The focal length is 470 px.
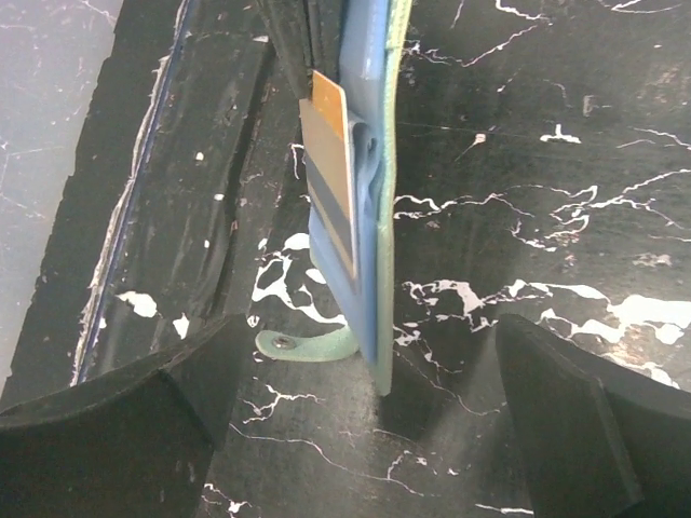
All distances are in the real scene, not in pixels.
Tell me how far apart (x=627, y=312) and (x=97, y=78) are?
0.34 m

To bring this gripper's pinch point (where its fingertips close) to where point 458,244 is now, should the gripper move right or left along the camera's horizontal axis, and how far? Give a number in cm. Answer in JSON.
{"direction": "right", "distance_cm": 4.3}

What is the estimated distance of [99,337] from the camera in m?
0.28

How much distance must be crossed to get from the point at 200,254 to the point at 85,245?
0.08m

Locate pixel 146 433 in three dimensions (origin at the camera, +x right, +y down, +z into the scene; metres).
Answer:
(-0.036, 0.032, 0.087)

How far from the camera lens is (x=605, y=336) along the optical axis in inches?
7.05

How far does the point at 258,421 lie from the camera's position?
0.23m

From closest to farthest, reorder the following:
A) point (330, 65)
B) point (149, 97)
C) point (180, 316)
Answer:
point (330, 65), point (180, 316), point (149, 97)

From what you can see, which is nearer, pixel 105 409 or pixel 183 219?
pixel 105 409

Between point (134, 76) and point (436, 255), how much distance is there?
0.745 ft

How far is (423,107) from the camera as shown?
22.6 centimetres

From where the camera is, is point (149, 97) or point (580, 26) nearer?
point (580, 26)

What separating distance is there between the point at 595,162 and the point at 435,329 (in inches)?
3.89

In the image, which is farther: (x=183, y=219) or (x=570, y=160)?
(x=183, y=219)

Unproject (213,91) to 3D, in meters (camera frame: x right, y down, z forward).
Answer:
(-0.077, -0.099, 0.281)

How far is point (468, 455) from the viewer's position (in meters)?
0.19

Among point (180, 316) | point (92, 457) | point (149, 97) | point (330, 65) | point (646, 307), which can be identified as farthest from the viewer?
point (149, 97)

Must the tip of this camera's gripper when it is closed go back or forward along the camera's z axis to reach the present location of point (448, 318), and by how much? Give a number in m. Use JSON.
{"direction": "forward", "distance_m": 0.055}

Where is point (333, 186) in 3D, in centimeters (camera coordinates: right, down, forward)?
(-0.4, -2.3, 14.6)

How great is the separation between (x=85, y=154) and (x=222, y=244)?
122 mm

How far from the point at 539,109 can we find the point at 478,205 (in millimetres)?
51

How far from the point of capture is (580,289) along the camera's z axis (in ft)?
0.61

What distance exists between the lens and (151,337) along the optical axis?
0.27 m

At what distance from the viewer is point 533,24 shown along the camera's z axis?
212 millimetres

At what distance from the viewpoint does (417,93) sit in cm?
22.9

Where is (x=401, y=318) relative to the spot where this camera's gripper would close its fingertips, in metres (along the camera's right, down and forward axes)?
(0.017, 0.007, 0.063)

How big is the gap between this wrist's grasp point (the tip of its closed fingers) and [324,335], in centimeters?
7.6
